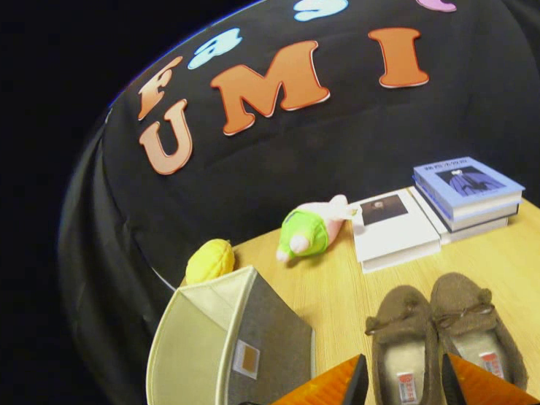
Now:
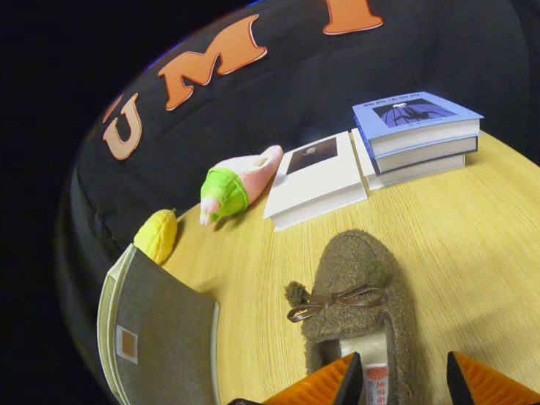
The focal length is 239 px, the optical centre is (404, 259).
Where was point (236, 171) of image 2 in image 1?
[322, 216]
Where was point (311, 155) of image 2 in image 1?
[381, 209]
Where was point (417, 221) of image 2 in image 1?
[484, 268]
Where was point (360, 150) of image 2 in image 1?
[426, 210]
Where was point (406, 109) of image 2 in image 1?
[465, 177]
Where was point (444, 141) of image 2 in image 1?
[498, 209]
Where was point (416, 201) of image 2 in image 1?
[479, 253]
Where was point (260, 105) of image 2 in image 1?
[322, 153]
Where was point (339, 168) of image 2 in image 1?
[415, 224]
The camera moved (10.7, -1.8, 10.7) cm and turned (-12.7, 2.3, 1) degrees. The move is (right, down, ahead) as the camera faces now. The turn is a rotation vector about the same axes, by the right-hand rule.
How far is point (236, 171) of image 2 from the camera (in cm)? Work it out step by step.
Match in image 1: (322, 216)
Lens distortion: too large to triangulate
Depth ≈ 32.1 cm
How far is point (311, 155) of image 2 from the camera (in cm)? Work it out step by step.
Match in image 1: (381, 209)
Lens distortion: too large to triangulate
Depth ≈ 41.7 cm
